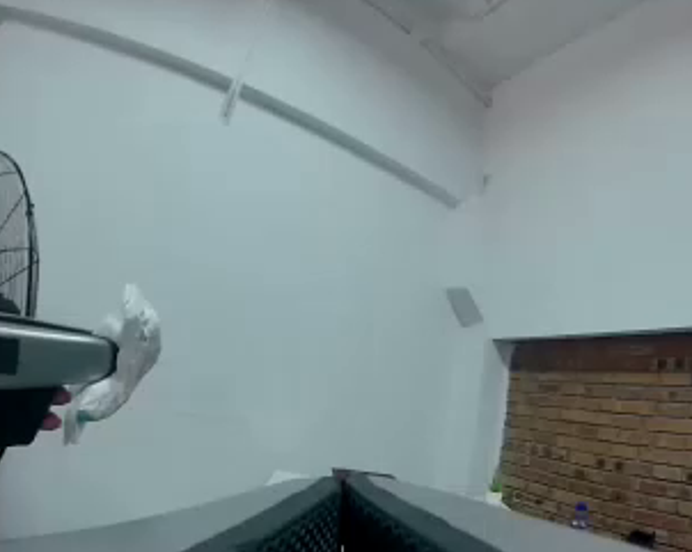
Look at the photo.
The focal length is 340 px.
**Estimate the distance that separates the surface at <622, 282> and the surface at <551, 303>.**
0.37 m.

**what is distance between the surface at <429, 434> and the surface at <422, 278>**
0.85 m.

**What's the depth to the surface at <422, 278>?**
1.88 m.

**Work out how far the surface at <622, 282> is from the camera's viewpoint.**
1.32 m.

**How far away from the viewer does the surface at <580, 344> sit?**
1.56 m.

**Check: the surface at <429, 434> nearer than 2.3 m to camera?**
Yes.

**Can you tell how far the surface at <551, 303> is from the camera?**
1.61 m.

